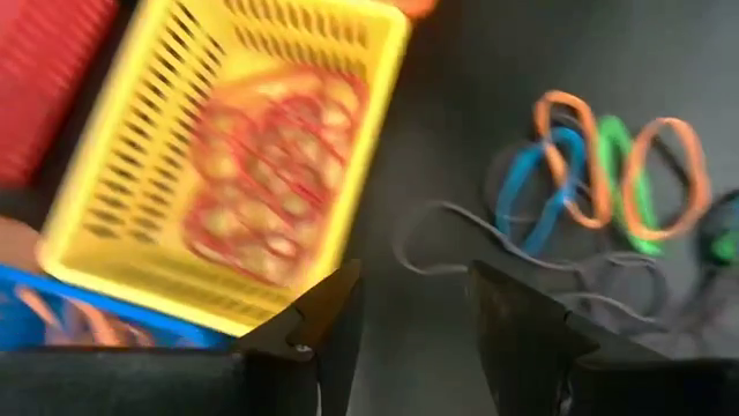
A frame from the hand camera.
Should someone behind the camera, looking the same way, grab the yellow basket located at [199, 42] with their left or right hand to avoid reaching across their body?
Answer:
left
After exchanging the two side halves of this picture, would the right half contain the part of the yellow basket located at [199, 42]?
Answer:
yes
